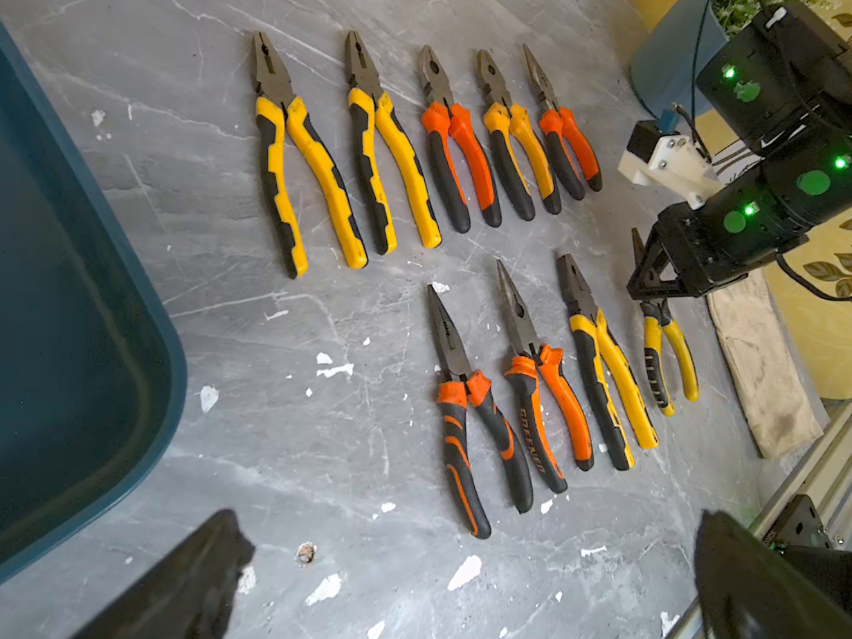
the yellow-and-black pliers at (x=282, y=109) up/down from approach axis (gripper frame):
up by 3.8 centimetres
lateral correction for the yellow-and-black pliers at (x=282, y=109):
left
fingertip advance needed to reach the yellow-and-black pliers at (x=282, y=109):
27.3 centimetres
